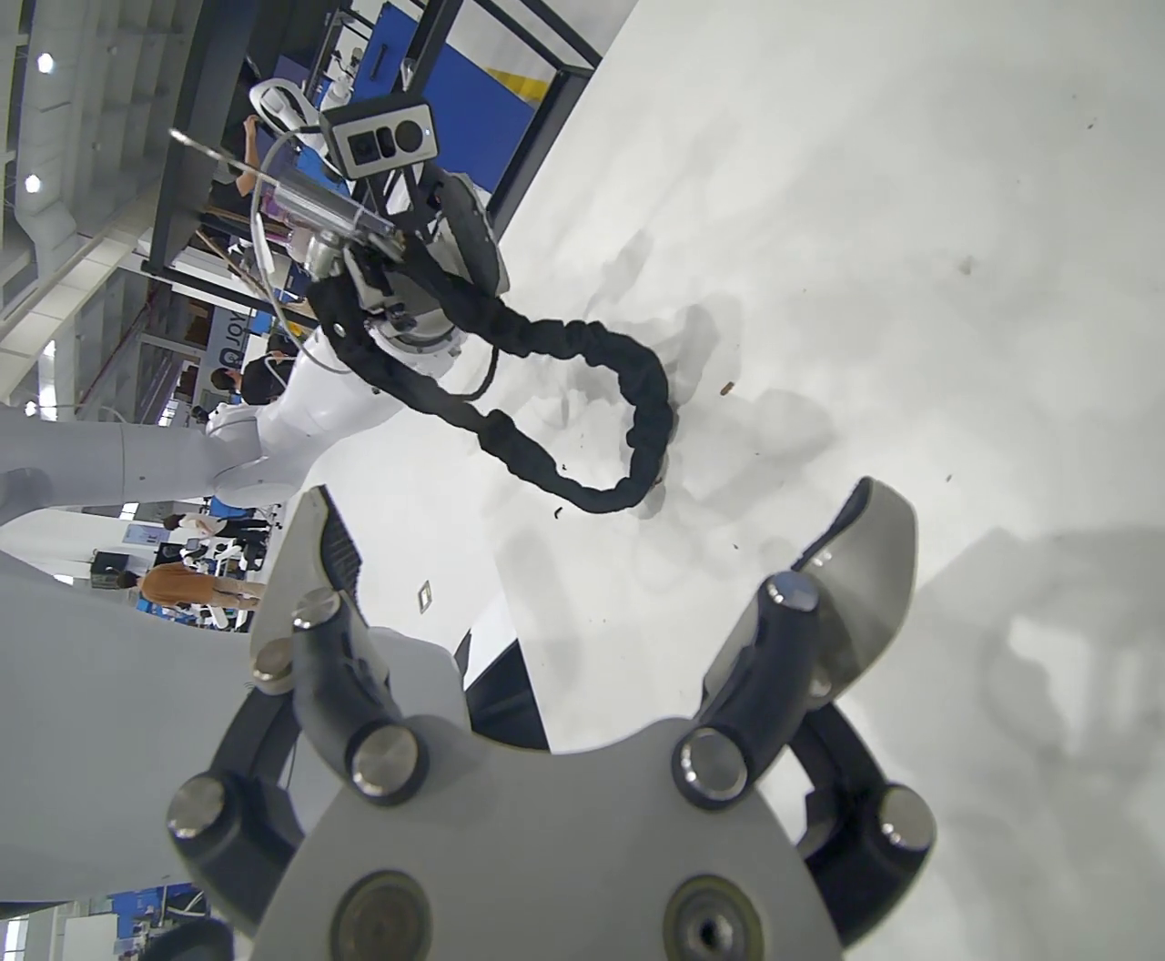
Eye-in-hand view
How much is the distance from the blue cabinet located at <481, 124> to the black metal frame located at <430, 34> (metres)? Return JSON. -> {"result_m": 1.450}
